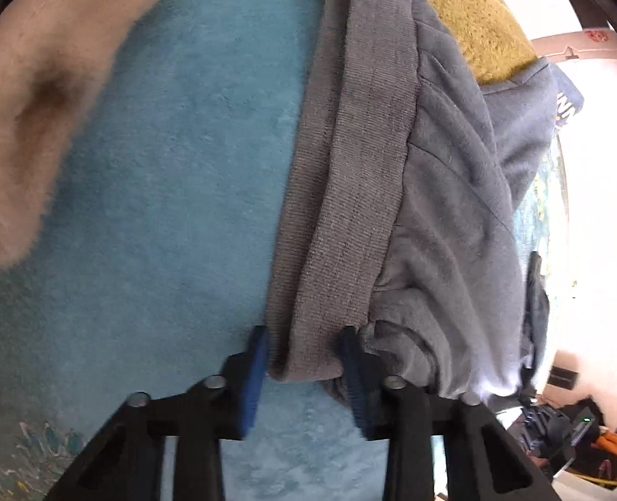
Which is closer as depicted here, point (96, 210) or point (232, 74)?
point (96, 210)

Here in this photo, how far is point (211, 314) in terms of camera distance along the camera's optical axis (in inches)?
4.49

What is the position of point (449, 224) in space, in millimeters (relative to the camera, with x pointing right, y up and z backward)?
(70, 13, -116)

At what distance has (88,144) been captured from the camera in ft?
0.274

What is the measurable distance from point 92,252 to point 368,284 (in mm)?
128

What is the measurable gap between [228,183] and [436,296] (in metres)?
0.113

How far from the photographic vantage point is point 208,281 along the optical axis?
11.3 centimetres

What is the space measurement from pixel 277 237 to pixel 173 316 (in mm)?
62

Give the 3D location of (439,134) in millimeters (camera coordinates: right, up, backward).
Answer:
(65, 58, -108)

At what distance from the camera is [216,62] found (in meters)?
0.109

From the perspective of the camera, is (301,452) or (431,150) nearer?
(431,150)

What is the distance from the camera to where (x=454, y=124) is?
10.4 cm

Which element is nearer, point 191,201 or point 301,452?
point 191,201

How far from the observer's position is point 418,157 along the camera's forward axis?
11.1 cm

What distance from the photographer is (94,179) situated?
0.087 metres

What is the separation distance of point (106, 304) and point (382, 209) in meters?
0.135

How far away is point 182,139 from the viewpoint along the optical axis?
10.5cm
